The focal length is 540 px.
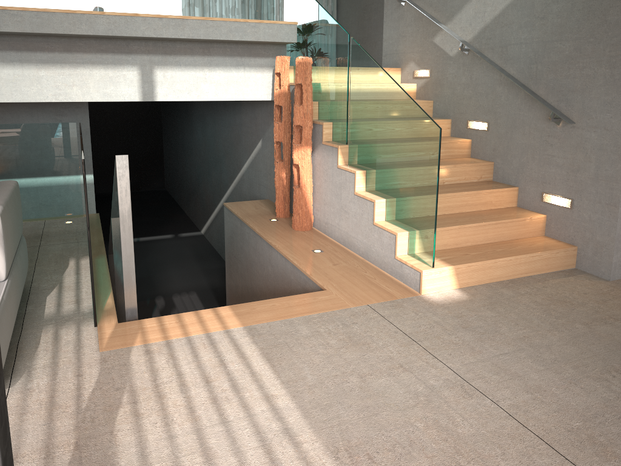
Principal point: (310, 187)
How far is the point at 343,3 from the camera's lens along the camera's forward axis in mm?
13031

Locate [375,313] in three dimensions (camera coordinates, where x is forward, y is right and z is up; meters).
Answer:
(3.31, 0.40, -0.77)

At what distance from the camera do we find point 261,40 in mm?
5150

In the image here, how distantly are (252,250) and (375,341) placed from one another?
8.33 ft

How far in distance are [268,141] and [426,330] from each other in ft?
12.1

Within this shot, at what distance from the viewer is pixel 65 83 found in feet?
15.8

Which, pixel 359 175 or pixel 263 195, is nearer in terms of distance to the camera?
pixel 359 175

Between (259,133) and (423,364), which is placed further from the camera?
(259,133)

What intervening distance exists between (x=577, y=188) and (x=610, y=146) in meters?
0.42

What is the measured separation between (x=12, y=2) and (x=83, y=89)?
2.88ft

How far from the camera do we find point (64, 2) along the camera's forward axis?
182 inches

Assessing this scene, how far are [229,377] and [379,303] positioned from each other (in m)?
1.22

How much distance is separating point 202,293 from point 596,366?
18.3 feet

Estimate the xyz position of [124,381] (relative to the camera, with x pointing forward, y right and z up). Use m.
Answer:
(2.54, -0.88, -0.92)

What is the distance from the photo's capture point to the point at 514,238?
14.0 ft

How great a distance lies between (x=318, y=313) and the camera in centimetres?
330

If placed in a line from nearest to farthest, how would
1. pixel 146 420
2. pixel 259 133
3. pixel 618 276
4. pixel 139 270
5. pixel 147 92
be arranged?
pixel 146 420
pixel 618 276
pixel 147 92
pixel 259 133
pixel 139 270

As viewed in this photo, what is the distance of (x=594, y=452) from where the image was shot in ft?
6.81

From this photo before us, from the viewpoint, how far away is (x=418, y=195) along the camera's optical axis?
3704 mm

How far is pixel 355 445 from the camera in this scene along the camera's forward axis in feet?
6.92

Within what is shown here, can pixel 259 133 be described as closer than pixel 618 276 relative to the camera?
No

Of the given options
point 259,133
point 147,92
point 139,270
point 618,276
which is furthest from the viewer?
point 139,270

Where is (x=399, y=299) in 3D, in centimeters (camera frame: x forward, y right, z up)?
(352, 59, -73)
